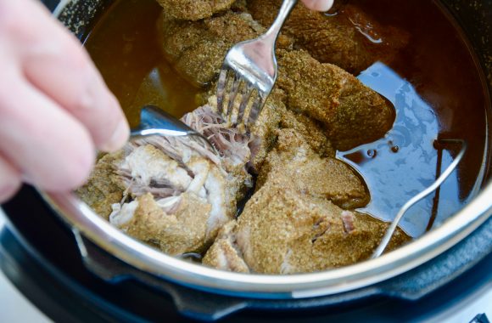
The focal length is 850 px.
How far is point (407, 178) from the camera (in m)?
0.447
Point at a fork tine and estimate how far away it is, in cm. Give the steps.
Position in the image: (221, 88)
Opposite edges: (219, 113), (224, 65)
Size in the image = sqrt((224 - 219)^2 + (113 - 65)^2) = 48 px
True size ≈ 2.4 cm
Distance from the camera = focal length * true size / size in the image = 850 * 2.4 / 48 = 42.5 cm
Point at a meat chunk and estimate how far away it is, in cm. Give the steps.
Position in the image: (299, 233)
Opposite edges: (214, 245), (407, 236)
Size in the image = sqrt((407 - 214)^2 + (245 - 236)^2) = 193 px
True size ≈ 9.2 cm
Distance from the camera = focal length * true size / size in the image = 850 * 9.2 / 193 = 40.5 cm
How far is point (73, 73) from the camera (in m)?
0.297
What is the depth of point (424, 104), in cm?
46.8
